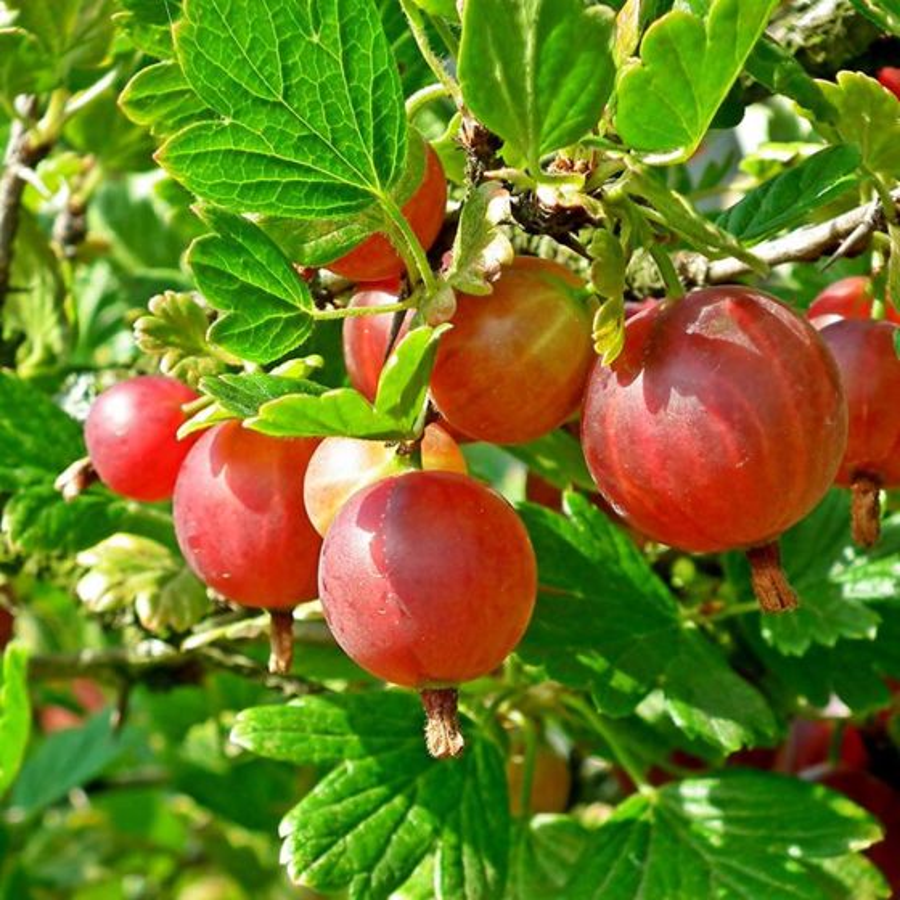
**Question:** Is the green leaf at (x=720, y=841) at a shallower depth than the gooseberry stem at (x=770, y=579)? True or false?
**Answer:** false

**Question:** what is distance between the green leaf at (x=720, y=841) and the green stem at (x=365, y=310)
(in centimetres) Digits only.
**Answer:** 7.1

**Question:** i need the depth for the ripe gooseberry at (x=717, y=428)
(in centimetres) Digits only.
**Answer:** 15.7

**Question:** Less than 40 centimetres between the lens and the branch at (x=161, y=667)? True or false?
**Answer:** true

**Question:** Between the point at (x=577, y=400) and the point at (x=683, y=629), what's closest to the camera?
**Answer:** point at (x=577, y=400)

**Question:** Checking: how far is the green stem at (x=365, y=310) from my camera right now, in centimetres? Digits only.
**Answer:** 16.6

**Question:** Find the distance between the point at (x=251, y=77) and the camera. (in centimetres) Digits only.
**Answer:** 16.0

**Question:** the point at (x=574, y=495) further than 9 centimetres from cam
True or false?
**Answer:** true

